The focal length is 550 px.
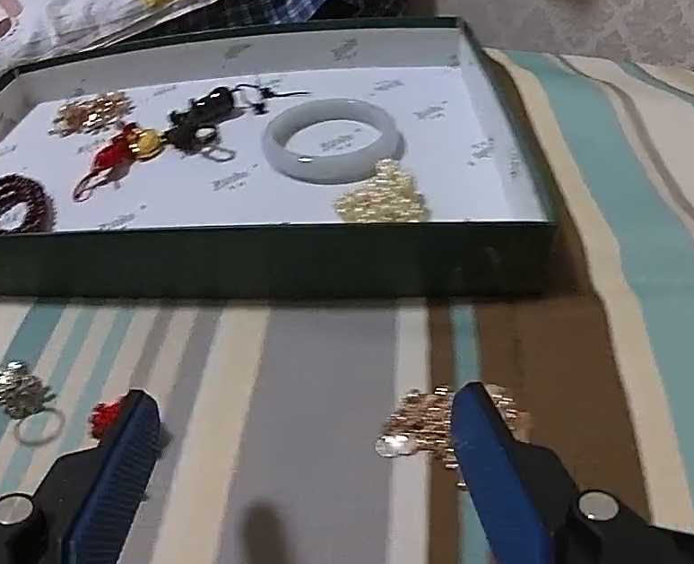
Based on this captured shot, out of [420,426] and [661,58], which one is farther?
[661,58]

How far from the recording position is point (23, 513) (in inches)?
2.66

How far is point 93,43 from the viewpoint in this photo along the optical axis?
601 millimetres

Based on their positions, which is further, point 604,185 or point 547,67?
point 547,67

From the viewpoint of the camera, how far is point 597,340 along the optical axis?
178 mm

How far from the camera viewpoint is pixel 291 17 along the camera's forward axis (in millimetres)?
743

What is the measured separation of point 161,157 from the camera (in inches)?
10.88

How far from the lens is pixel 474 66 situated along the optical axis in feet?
0.955

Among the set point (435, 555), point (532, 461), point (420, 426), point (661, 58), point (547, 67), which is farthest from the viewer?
point (661, 58)

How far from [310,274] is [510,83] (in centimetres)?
20.7

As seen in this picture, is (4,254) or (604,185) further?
(604,185)

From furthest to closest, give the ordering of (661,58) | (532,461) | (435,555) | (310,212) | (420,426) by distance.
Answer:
(661,58) → (310,212) → (420,426) → (435,555) → (532,461)

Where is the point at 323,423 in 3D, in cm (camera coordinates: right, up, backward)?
(-0.7, -4.3, -16.3)

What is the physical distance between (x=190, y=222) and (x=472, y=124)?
15.6 centimetres

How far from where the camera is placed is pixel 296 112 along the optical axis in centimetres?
28.3

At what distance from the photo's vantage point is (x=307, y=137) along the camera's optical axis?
0.919 ft

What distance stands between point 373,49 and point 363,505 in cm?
28.1

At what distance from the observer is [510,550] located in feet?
0.238

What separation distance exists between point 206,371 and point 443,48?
25.8 centimetres

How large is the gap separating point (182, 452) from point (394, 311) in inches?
3.41

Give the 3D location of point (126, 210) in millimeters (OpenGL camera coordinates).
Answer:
(-104, 34, -245)

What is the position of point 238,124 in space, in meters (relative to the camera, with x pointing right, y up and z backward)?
(-0.060, 0.088, -0.295)

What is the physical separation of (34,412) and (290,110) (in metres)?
0.198
